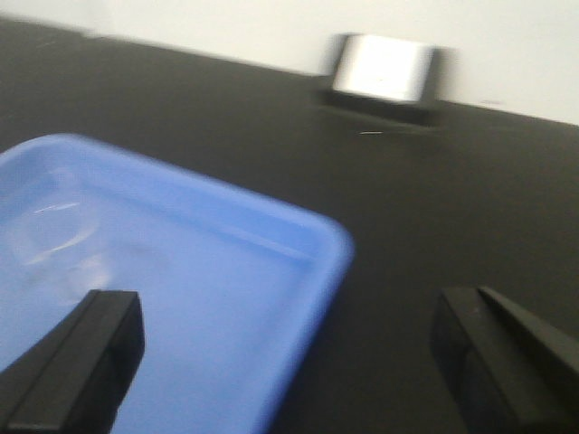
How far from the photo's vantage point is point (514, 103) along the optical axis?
1.917 feet

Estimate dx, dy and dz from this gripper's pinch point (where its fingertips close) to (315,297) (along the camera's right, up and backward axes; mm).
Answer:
(17, -34, -185)

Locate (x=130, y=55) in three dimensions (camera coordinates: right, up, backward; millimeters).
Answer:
(-253, 235, -715)

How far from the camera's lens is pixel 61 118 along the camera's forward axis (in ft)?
1.803

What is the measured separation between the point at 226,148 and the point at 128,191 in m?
0.125

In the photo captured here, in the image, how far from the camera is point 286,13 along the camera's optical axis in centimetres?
63.9

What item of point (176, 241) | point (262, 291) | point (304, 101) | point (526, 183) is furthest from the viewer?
point (304, 101)

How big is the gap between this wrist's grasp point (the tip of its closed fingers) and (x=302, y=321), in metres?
0.175

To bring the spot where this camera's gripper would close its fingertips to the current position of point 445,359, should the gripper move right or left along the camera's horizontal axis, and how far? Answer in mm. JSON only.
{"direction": "right", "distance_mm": 41}

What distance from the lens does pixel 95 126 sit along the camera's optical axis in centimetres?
53.7

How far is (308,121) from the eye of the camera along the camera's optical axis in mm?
558

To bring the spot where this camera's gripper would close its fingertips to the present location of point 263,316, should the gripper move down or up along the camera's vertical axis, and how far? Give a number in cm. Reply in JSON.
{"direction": "down", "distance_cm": 5.2}

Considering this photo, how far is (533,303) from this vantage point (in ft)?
1.129

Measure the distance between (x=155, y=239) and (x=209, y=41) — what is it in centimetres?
44.0

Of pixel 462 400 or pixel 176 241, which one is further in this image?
pixel 176 241

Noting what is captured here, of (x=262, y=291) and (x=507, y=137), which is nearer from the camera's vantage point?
(x=262, y=291)

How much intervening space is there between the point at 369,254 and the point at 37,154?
0.332m

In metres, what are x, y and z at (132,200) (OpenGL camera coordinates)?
(-0.147, 0.003, -0.419)

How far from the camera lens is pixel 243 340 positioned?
309 millimetres

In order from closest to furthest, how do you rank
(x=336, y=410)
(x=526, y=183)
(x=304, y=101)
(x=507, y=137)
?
(x=336, y=410)
(x=526, y=183)
(x=507, y=137)
(x=304, y=101)

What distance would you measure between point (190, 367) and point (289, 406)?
0.069 m

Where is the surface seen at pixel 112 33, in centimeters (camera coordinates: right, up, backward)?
(-30.5, 29.2, -77.5)

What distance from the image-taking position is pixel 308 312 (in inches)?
11.62

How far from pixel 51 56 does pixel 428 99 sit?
0.575 meters

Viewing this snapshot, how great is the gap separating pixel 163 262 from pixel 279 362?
0.143 meters

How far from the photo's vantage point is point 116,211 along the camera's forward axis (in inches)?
16.08
